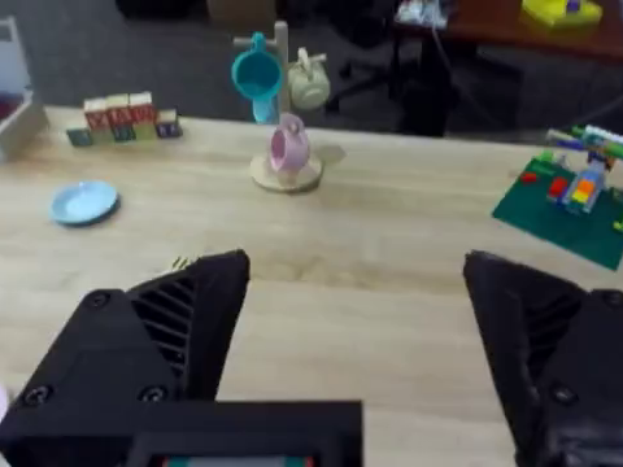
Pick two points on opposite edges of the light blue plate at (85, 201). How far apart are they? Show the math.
Physical size ≈ 8.2 cm
Edges: (52, 203), (117, 203)
Size in the image = 117 − 52 = 65 px
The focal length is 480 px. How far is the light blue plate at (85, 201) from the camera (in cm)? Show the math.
Distance = focal length × physical size ÷ size in the image = 480 × 8.2 ÷ 65 = 60.6 cm
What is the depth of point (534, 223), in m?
0.61
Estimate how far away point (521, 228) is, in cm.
60.4
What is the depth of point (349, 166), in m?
0.69
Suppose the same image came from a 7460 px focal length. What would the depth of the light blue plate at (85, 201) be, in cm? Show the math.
Distance = focal length × physical size ÷ size in the image = 7460 × 8.2 ÷ 65 = 941.1 cm
